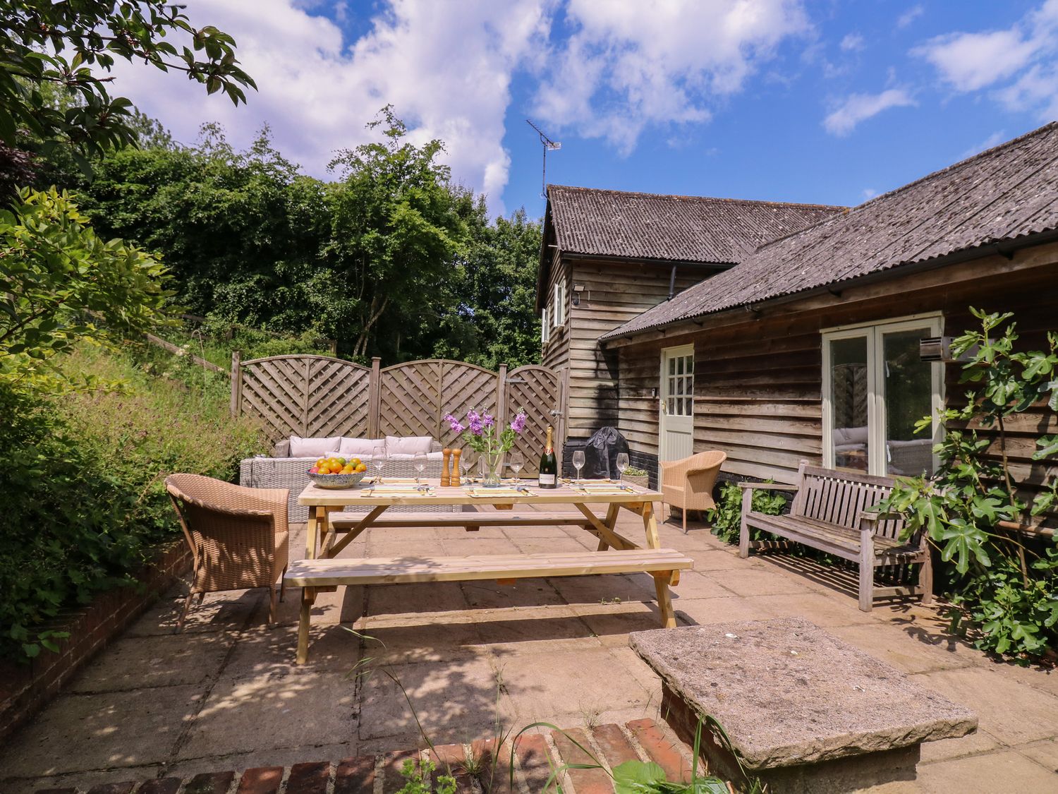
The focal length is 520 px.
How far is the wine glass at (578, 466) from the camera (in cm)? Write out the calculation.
Edges: (578, 450), (578, 479)
True size ≈ 23.6 cm
Size in the image = 479 − 450 = 29 px
Depth = focal length × true size ÷ size in the image = 520 × 23.6 ÷ 29 = 423.2 cm
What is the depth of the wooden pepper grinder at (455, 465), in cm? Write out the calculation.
Edges: (456, 448), (455, 487)
True size ≈ 29.3 cm
Size in the image = √((456 − 455)² + (487 − 448)²) = 39 px
Depth = focal length × true size ÷ size in the image = 520 × 29.3 ÷ 39 = 390.7 cm
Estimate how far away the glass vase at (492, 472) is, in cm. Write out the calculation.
Edges: (492, 452), (492, 487)
True size ≈ 26.8 cm
Size in the image = 487 − 452 = 35 px
Depth = focal length × true size ÷ size in the image = 520 × 26.8 ÷ 35 = 398.2 cm
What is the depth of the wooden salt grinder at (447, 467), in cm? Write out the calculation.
Edges: (447, 447), (444, 487)
True size ≈ 30.1 cm
Size in the image = √((447 − 444)² + (487 − 447)²) = 40 px
Depth = focal length × true size ÷ size in the image = 520 × 30.1 ÷ 40 = 391.3 cm
